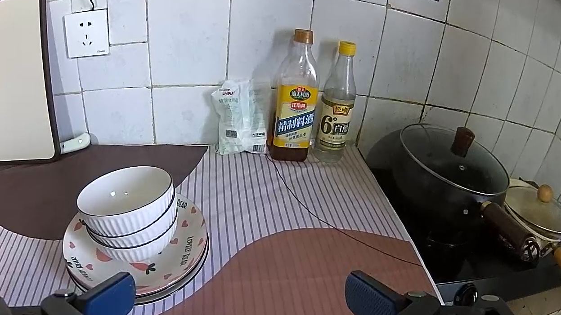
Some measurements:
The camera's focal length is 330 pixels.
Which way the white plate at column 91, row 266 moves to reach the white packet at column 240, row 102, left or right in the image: right.
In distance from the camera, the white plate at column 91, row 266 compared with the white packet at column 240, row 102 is closer.
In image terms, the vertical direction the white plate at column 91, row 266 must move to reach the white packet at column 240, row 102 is up.
